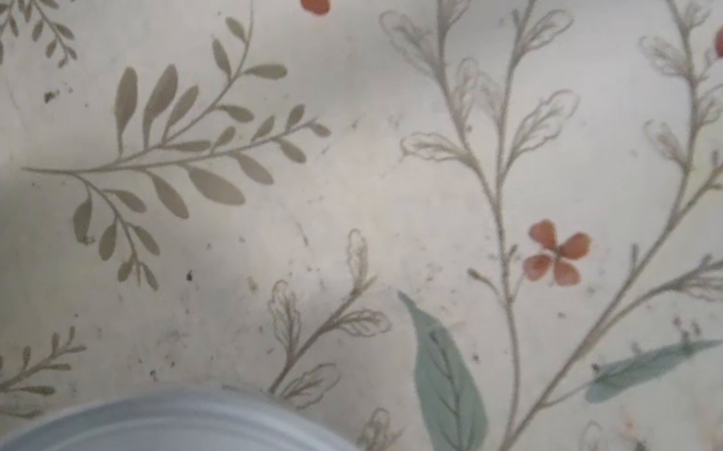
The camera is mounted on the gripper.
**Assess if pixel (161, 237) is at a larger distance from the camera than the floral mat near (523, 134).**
no

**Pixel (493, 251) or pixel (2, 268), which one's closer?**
pixel (2, 268)

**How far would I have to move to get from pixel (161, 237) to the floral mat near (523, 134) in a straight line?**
8.3 cm

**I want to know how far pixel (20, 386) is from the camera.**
10.9 cm

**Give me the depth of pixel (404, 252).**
13.3 cm

